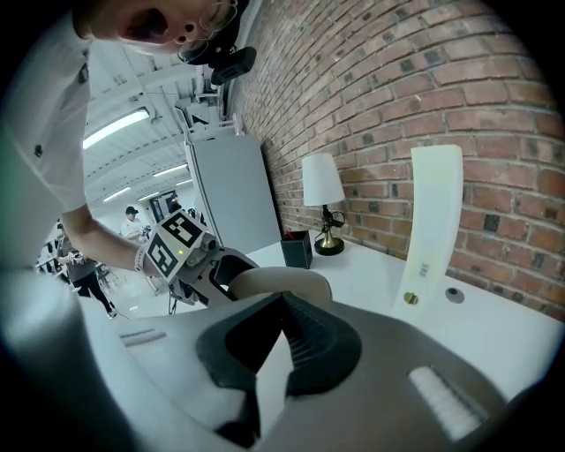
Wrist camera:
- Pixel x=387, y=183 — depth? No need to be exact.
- Its depth is about 14 inches.
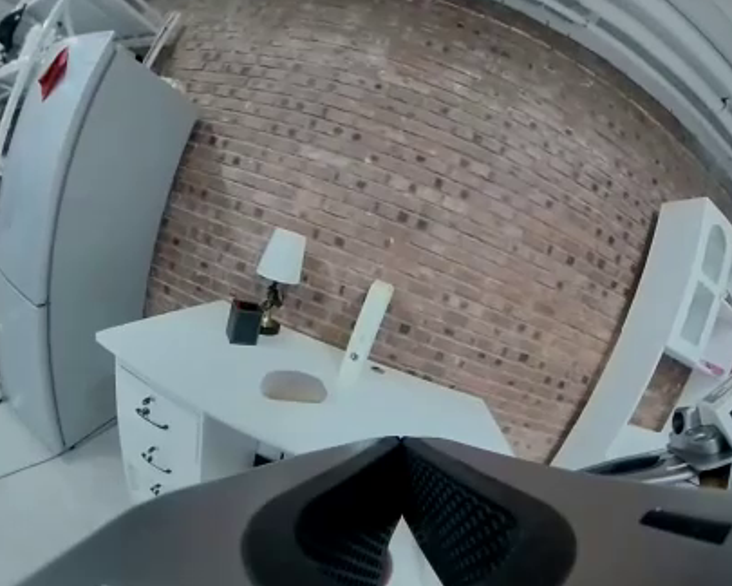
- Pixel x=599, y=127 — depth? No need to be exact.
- Its depth is about 35 inches.
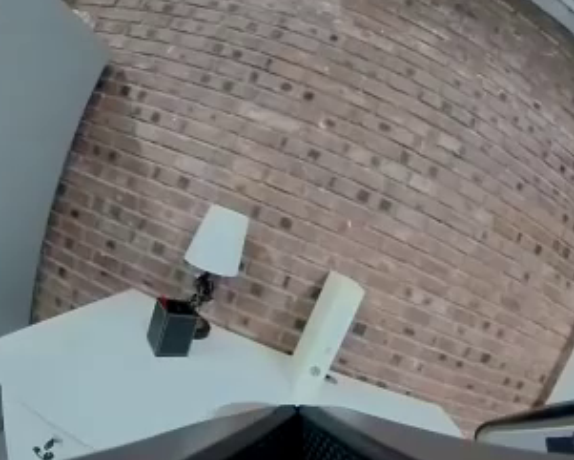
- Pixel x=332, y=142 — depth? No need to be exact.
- Its depth is about 36 inches.
